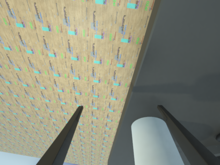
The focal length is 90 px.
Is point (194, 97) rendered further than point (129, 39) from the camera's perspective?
No

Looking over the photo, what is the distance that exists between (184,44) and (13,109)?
2754mm

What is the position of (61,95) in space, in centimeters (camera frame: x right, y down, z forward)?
(-78.7, 20.1, 149.4)

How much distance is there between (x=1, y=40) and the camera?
1093 mm

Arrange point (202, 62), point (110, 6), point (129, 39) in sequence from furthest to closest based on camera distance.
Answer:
point (129, 39)
point (110, 6)
point (202, 62)

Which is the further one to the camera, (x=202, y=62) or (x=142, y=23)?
(x=142, y=23)

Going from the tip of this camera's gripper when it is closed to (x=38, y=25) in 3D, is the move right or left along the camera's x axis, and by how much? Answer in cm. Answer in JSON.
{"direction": "left", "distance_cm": 76.6}

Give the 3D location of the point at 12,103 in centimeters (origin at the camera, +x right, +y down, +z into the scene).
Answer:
(-183.9, 39.1, 174.2)

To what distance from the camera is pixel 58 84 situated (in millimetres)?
1374

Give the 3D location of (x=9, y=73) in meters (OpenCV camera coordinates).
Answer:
(-1.481, -0.133, 1.356)

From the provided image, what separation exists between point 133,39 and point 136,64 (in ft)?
2.992

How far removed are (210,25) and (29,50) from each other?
1.540 metres

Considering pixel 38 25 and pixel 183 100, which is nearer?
pixel 183 100

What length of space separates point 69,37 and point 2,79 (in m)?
1.375

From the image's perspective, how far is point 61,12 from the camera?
883 mm

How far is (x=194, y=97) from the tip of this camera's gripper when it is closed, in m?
0.133

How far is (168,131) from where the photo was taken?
180mm

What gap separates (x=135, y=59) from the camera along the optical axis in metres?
1.065

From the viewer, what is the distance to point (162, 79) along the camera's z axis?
144mm

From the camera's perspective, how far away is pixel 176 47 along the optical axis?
117mm

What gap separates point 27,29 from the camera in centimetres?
99.6

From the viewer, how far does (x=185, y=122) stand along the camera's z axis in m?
0.195

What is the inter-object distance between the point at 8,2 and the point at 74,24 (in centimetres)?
65.2

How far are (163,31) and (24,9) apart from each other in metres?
1.364

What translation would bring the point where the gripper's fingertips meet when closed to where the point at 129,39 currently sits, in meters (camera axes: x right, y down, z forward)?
(0.191, -0.479, 0.825)

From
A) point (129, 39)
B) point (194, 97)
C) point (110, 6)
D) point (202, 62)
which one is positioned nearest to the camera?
point (202, 62)
